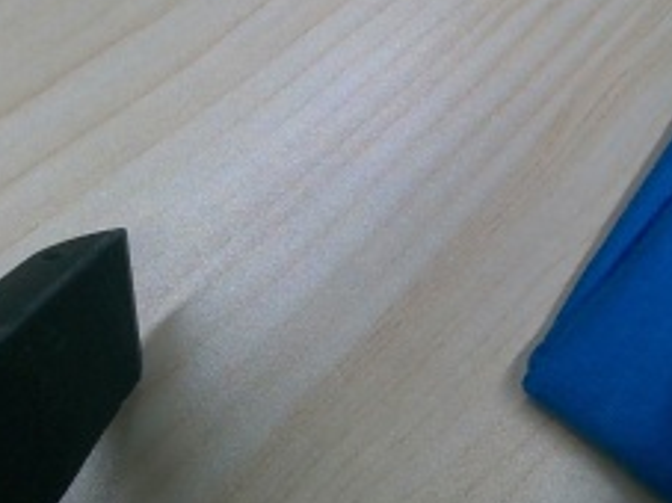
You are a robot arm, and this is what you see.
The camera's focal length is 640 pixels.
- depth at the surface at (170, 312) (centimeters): 10
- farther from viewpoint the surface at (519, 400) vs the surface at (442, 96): surface at (442, 96)
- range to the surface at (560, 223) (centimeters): 11
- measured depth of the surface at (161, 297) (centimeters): 11
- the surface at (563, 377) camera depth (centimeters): 9
